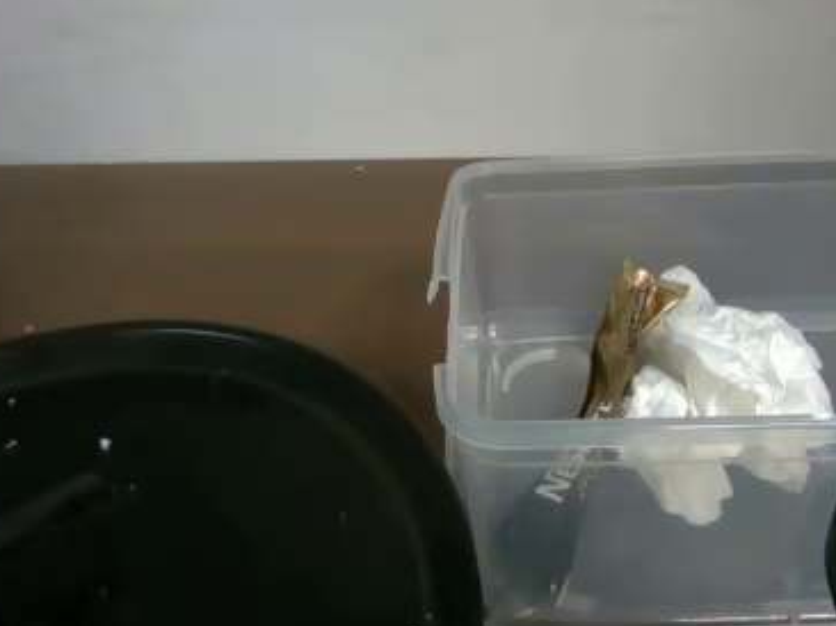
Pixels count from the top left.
Is the tub @ [501, 293] less than 60 centimetres from where the fingers end? Answer: Yes
